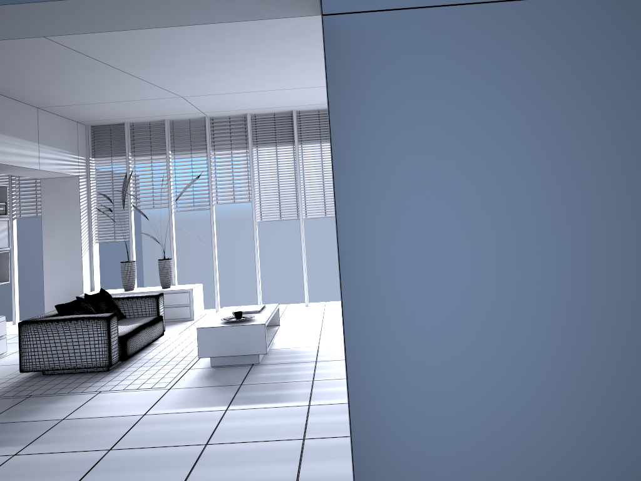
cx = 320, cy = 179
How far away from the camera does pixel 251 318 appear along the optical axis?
536cm

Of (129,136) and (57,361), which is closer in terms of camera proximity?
(57,361)

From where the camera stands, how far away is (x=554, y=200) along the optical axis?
7.60ft

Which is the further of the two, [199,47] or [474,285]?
[199,47]

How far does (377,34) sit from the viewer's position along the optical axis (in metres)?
2.39

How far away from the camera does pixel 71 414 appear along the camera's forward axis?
13.5 ft

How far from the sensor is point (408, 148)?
235 centimetres

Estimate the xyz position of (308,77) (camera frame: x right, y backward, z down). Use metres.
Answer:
(-0.14, -6.76, -1.24)

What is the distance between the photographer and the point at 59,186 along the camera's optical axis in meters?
8.42

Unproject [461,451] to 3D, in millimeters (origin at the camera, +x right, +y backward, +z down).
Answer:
(578, -2260, 1117)

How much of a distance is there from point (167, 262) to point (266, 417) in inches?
189

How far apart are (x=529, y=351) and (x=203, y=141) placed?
7159 millimetres

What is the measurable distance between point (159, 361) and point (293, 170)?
12.7 ft

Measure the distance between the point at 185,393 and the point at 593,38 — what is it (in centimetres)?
387

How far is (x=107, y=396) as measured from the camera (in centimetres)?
454

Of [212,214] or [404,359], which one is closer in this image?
[404,359]

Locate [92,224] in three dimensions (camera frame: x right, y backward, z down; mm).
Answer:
(-3576, -8670, 713)

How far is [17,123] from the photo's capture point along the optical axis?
271 inches

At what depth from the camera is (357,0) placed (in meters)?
2.40

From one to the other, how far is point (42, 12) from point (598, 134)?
91.4 inches

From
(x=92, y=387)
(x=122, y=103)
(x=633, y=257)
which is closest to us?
(x=633, y=257)

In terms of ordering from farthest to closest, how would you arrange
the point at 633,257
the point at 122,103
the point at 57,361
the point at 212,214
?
1. the point at 212,214
2. the point at 122,103
3. the point at 57,361
4. the point at 633,257

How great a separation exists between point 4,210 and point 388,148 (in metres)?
6.36
